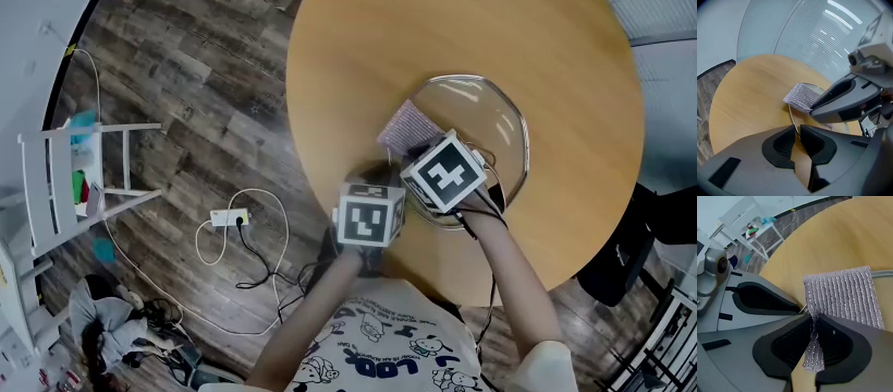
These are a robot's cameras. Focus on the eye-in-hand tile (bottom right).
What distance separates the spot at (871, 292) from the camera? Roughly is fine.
10 centimetres.

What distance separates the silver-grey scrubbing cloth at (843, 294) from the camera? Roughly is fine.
11 centimetres.

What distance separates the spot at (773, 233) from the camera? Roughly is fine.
150 centimetres.

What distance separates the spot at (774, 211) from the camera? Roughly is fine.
143 centimetres.

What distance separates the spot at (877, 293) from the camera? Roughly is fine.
11 centimetres.

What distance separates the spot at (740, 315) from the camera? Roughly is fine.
9 centimetres.

